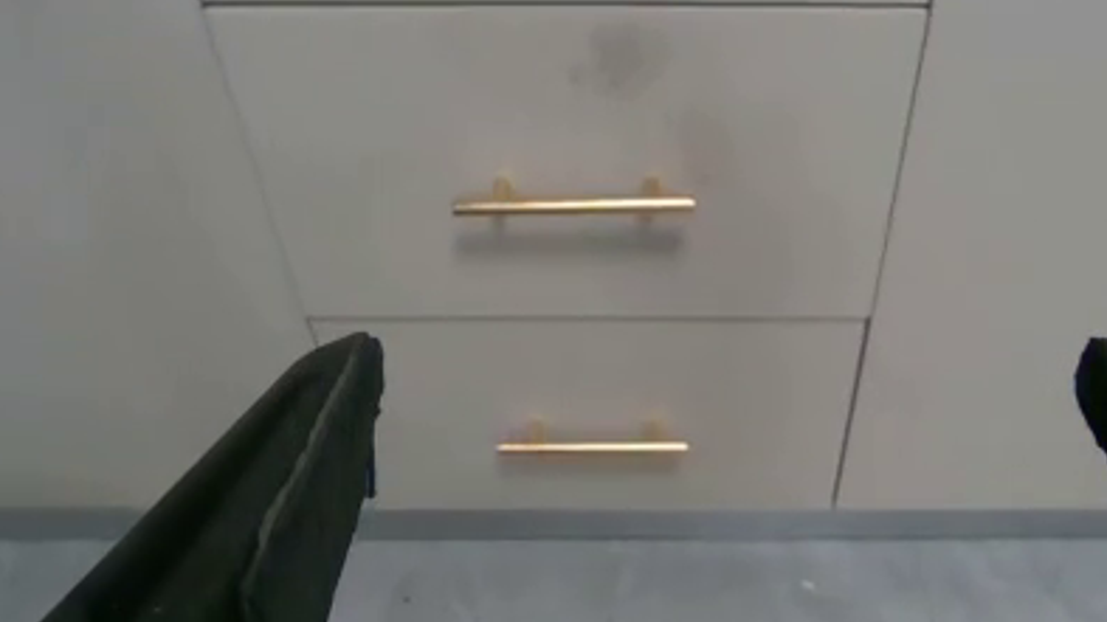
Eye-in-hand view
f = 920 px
the drawer @ 412,105 camera depth ... 562 mm
distance from camera to the gold bar handle @ 499,204 ... 603 mm
the drawer @ 412,105 maximum length ... 410 mm
